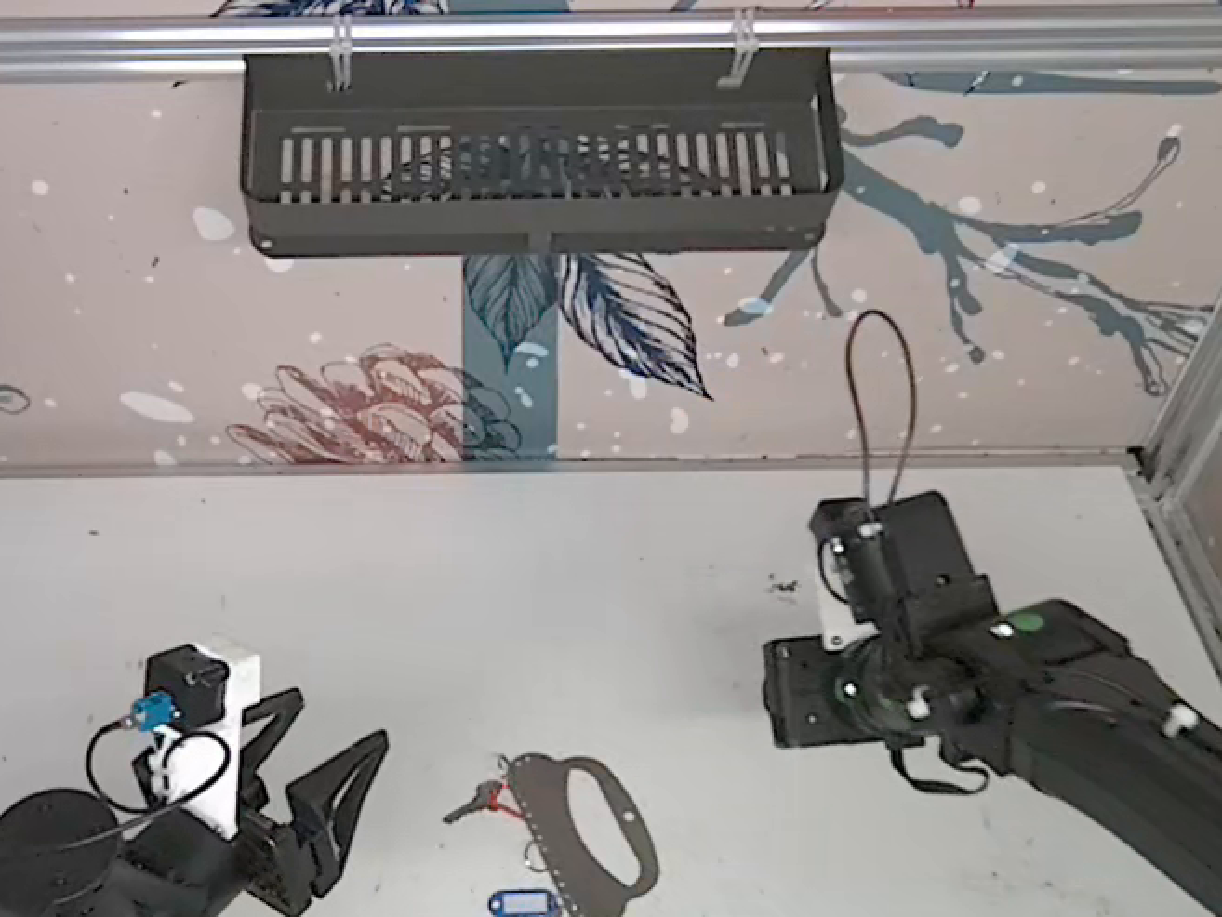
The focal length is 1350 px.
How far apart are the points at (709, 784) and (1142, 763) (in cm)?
50.3
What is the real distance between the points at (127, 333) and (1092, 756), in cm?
87.6
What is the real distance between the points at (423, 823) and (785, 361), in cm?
54.0
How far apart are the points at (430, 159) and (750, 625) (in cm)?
46.6
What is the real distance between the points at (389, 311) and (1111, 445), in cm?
69.7
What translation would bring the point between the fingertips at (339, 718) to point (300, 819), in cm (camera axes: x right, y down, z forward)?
-1.3, 4.2, -7.2
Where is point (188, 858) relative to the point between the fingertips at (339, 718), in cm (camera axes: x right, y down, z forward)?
-6.5, 5.8, -8.8
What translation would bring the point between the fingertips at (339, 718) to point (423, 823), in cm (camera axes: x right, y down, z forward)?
3.9, 10.5, 27.4
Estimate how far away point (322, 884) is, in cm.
68.5
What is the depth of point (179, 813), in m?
0.666
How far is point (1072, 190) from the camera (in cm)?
108.2
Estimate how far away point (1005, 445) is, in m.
1.279
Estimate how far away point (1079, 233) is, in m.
1.113
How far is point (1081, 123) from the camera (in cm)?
103.9
